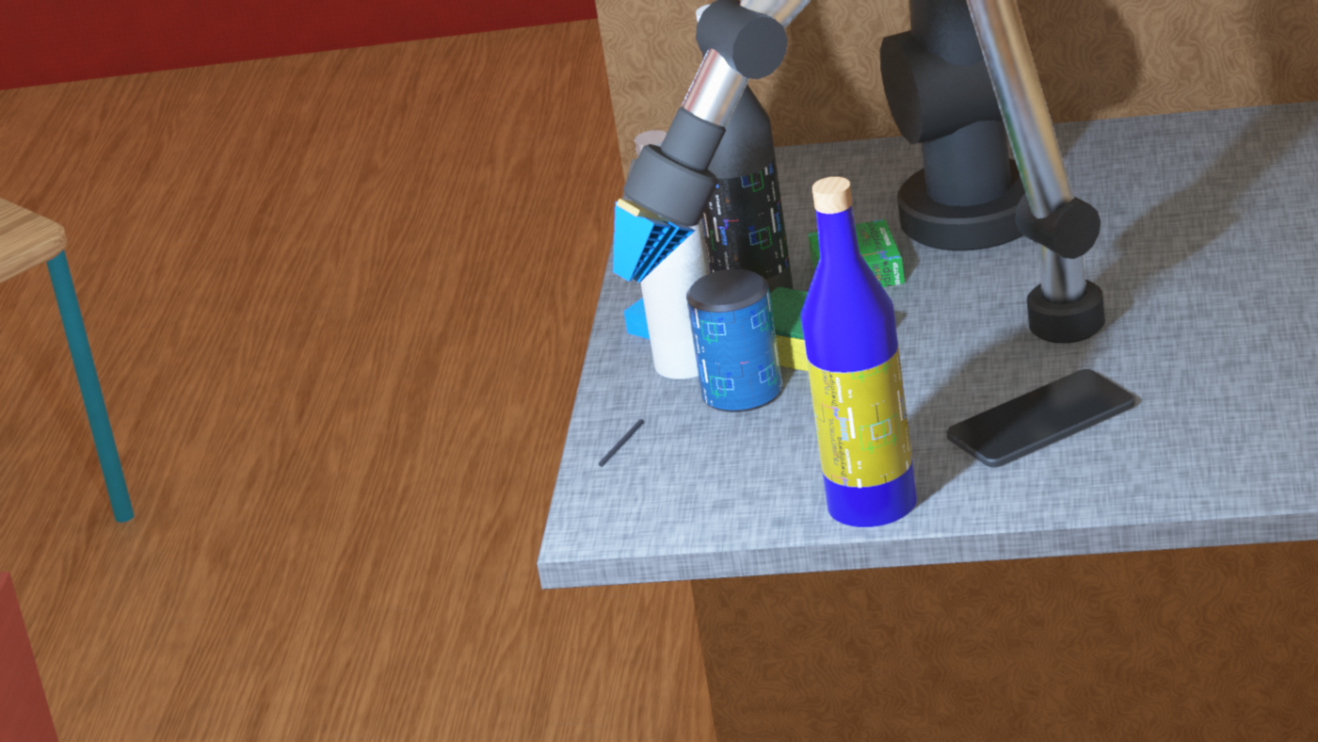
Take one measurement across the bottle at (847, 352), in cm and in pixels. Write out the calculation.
Physical size ≈ 7.5 cm
Edge pixels: (807, 357), (898, 346)
Size in the image = √((898 − 807)² + (357 − 346)²) = 92 px
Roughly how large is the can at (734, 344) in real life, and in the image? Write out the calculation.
Physical size ≈ 12.6 cm
Edge pixels: (724, 271), (744, 410)
Size in the image = √((744 − 724)² + (410 − 271)²) = 140 px
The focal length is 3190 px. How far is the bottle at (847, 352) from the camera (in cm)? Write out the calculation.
Depth = focal length × physical size / size in the image = 3190 × 7.5 / 92 = 260.1 cm
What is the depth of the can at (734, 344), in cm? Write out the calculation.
Depth = focal length × physical size / size in the image = 3190 × 12.6 / 140 = 287.1 cm
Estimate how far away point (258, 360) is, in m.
4.91
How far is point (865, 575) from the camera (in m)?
3.58
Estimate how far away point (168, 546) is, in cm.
447.0
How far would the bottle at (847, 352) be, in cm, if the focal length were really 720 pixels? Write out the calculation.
Depth = focal length × physical size / size in the image = 720 × 7.5 / 92 = 58.7 cm
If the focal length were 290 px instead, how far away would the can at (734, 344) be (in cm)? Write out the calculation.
Depth = focal length × physical size / size in the image = 290 × 12.6 / 140 = 26.1 cm
